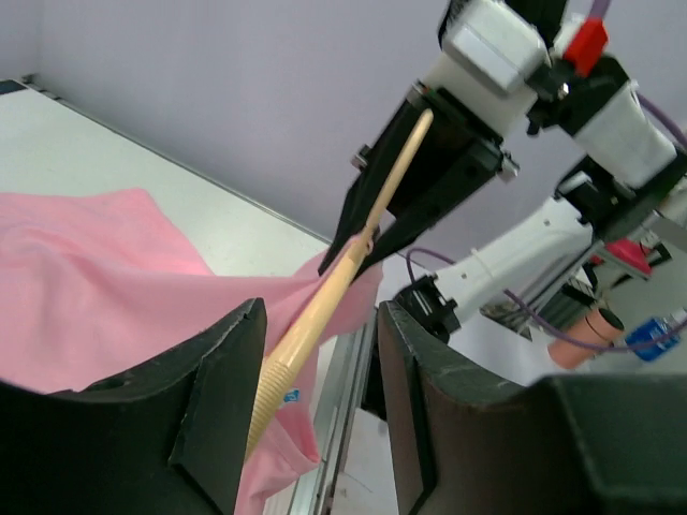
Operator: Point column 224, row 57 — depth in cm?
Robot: 72.1
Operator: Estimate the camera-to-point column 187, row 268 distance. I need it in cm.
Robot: 59.1
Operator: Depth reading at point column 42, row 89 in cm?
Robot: 79.1
